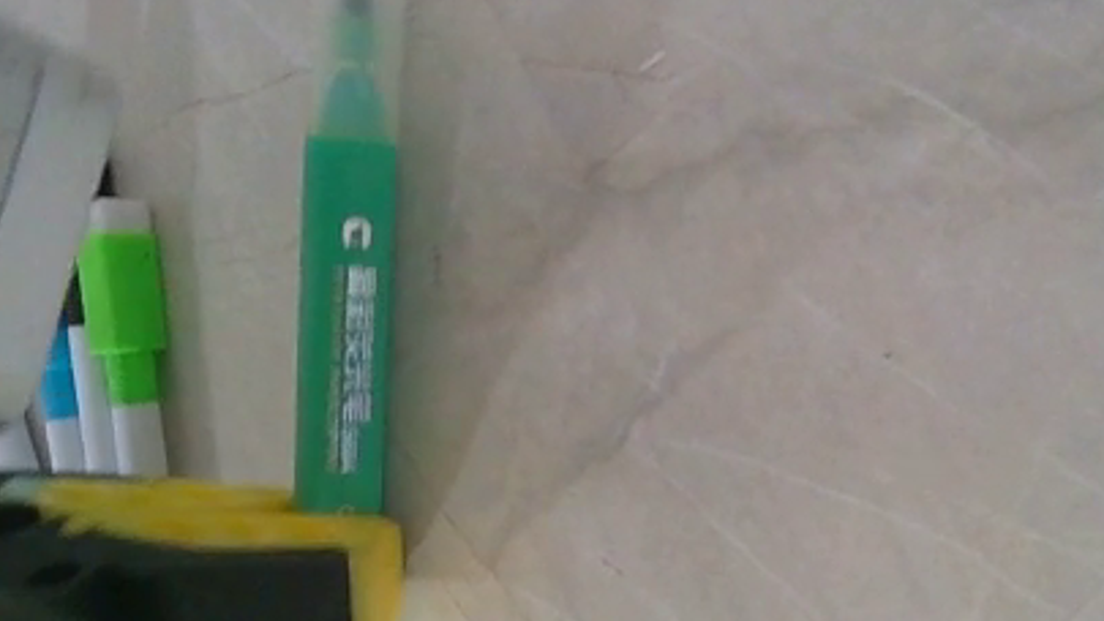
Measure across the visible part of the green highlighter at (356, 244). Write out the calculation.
Actual size ≈ 1.5 cm
Edges: (304, 243), (394, 246)
Size in the image = √((394 − 304)² + (246 − 243)²) = 90 px
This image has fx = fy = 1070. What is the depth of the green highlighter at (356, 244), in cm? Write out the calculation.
Depth = focal length × actual size ÷ size in the image = 1070 × 1.5 ÷ 90 = 17.8 cm
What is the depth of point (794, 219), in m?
0.163
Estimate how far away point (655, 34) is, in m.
0.169
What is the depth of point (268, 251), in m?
0.208
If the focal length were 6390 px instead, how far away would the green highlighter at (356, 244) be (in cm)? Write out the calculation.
Depth = focal length × actual size ÷ size in the image = 6390 × 1.5 ÷ 90 = 106.5 cm
